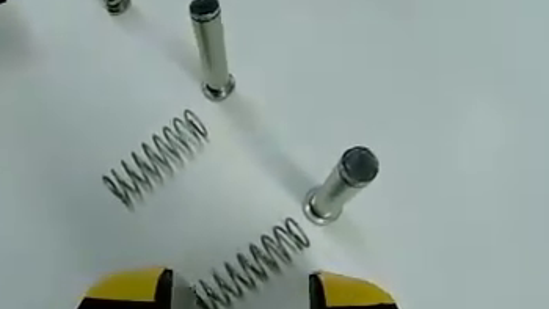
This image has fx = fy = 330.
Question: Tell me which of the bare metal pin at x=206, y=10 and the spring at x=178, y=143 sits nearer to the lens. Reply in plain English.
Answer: It's the bare metal pin.

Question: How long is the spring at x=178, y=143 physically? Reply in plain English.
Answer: 6 cm end to end.

